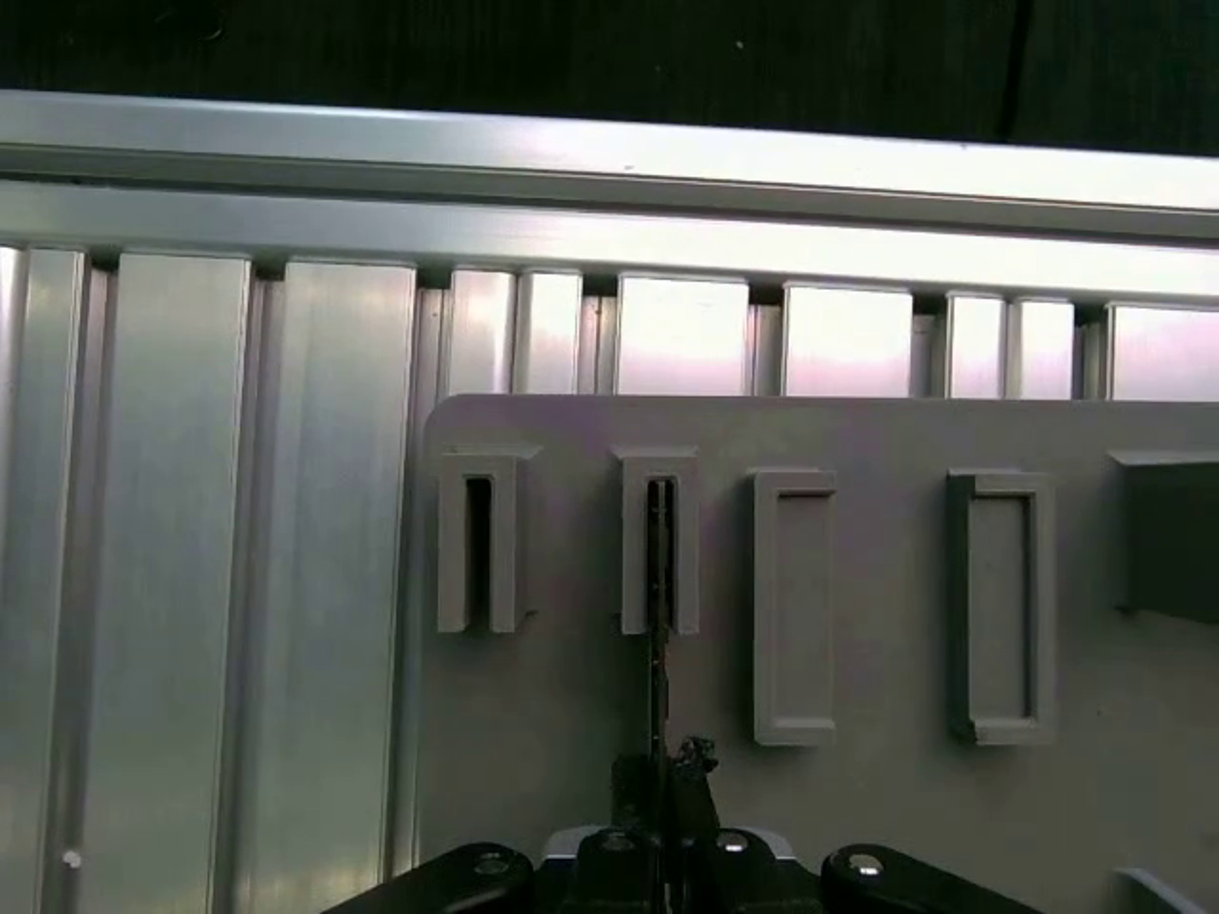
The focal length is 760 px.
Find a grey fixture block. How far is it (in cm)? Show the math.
Position in the image: (480, 505)
Edges: (436, 539), (522, 542)
Size in the image = √((522 - 436)² + (542 - 539)²) = 86 px
Physical size ≈ 1.7 cm
Depth = focal length × physical size / size in the image = 760 × 1.7 / 86 = 15.0 cm
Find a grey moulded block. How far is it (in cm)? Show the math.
Position in the image: (1000, 509)
Edges: (1001, 470), (1003, 743)
Size in the image = √((1003 - 1001)² + (743 - 470)²) = 273 px
Physical size ≈ 5.9 cm
Depth = focal length × physical size / size in the image = 760 × 5.9 / 273 = 16.4 cm
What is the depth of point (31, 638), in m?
0.175
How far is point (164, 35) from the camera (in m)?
1.012
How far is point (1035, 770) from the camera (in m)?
0.172
